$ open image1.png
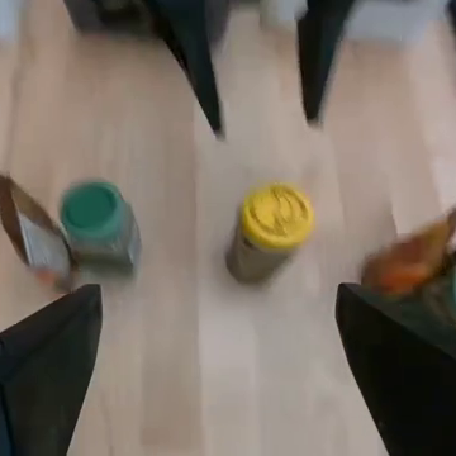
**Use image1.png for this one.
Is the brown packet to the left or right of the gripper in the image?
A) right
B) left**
B) left

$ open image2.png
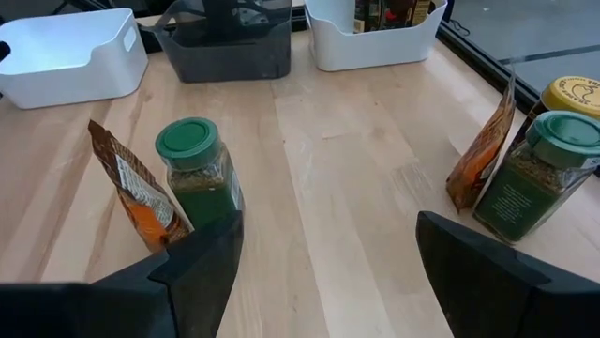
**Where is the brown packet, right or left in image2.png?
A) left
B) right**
B) right

